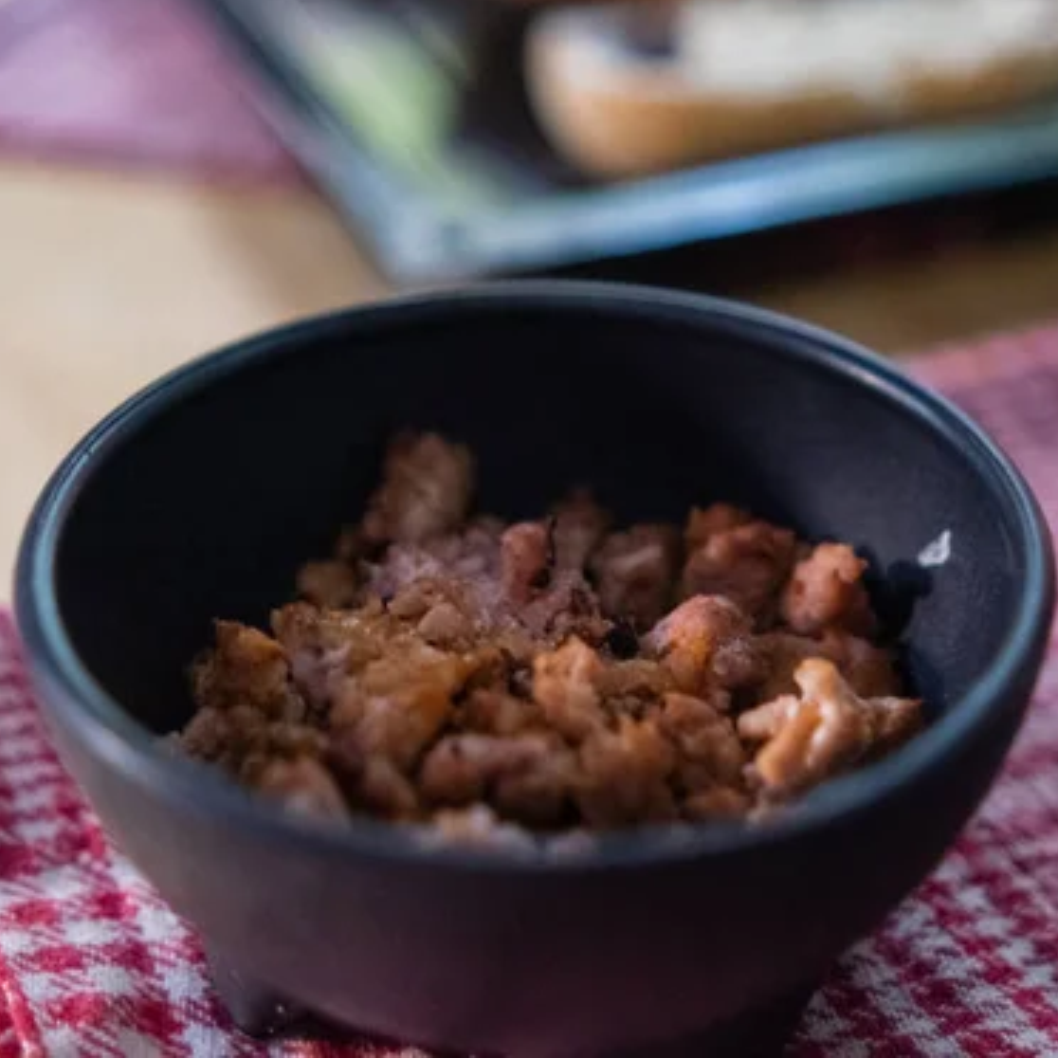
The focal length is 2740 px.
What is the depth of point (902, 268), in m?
0.560
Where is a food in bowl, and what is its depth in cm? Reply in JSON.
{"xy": [550, 666], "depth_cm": 33.1}
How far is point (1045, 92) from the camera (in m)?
0.575
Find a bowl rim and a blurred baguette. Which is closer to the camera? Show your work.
Bowl rim: at (612, 851), depth ≈ 28.9 cm
Blurred baguette: at (817, 58), depth ≈ 56.4 cm
Depths: 28.9 < 56.4
Closer to the camera: bowl rim
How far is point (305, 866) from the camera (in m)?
0.289
